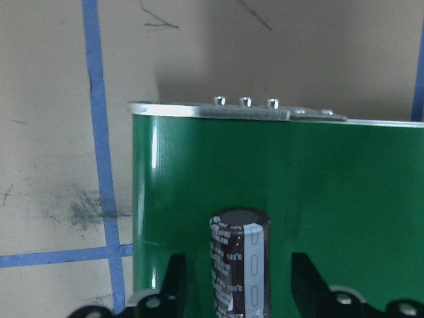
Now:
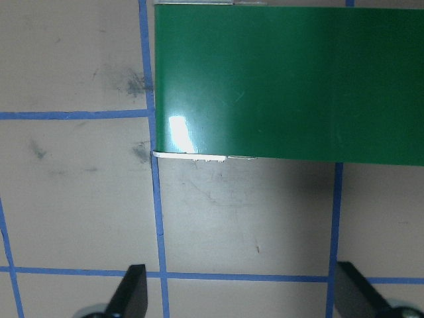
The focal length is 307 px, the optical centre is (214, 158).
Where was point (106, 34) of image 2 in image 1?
[29, 128]
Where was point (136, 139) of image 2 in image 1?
[88, 294]
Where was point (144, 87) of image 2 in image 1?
[100, 214]
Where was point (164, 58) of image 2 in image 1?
[153, 209]
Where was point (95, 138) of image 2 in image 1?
[12, 296]
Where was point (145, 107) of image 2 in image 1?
[103, 244]
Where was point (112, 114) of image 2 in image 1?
[42, 257]
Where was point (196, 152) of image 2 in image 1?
out of view
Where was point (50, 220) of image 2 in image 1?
out of view
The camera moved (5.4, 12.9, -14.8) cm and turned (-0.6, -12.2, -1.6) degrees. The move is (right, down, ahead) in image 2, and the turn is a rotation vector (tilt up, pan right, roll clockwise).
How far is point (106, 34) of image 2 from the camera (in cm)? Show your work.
Match in image 1: (29, 128)
Lens distortion: small
With the camera's turn undone = (29, 128) rotated by (0.6, 12.2, 1.6) degrees = (110, 124)
Shift in y = 124 - 34 = 90 px
Pixels from centre = 124 - 158 = -34 px
Depth = (focal length * move down - pixels from centre * move ahead) / shift = (307 * 12.9 - (-34) * (-14.8)) / 90 = (3960.3 - 503.2) / 90 = 3457.1 / 90 = 38.4 cm
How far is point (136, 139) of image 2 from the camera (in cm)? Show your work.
Match in image 1: (88, 294)
Lens distortion: small
With the camera's turn undone = (88, 294) rotated by (0.6, 12.2, 1.6) degrees = (156, 280)
Shift in y = 280 - 139 = 141 px
Pixels from centre = 280 - 158 = 122 px
Depth = (focal length * move down - pixels from centre * move ahead) / shift = (307 * 12.9 - 122 * (-14.8)) / 141 = (3960.3 - (-1805.6)) / 141 = 5765.9 / 141 = 40.9 cm
